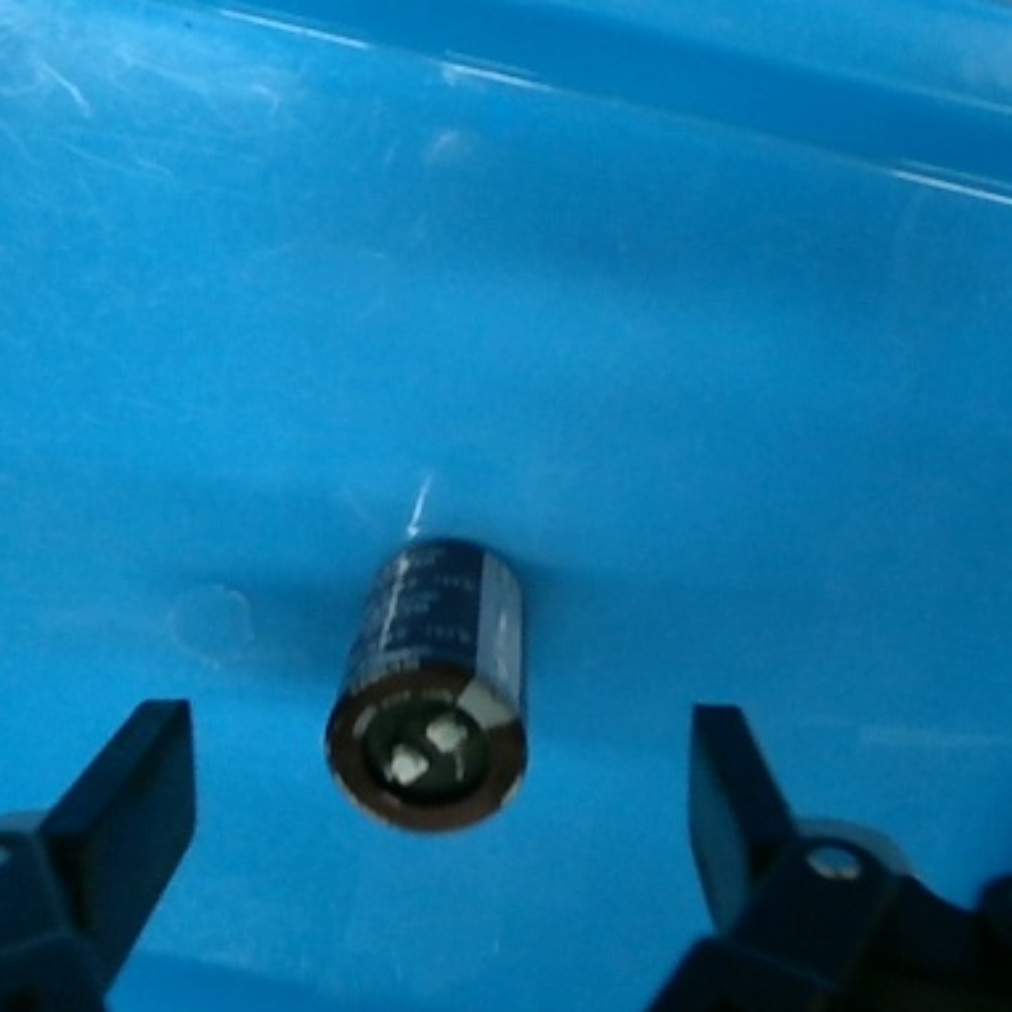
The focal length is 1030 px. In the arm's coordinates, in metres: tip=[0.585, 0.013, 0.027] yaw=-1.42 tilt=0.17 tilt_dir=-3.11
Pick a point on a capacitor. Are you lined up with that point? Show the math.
Capacitor: at (430, 690)
Spot straight below the gripper: (439, 778)
Offset right in the image ≈ 0.000 m
Offset up in the image ≈ 0.023 m
Image right, in the arm's axes = (cos(yaw), sin(yaw)) = (cos(-1.42), sin(-1.42)) = (0.150, -0.989)
Image up, in the arm's axes = (-sin(yaw), cos(yaw)) = (0.989, 0.150)
Move = offset right × image right + offset up × image up = 0.000 × (0.150, -0.989) + 0.023 × (0.989, 0.150) = (0.023, 0.003) m
New position = tip + move = (0.585, 0.013) + (0.023, 0.003) = (0.608, 0.016) m
Distance to move = √(0.023² + 0.003²) = 0.023 m
Lined up (within 0.02 m)? 0.023 ≥ 0.02, so no
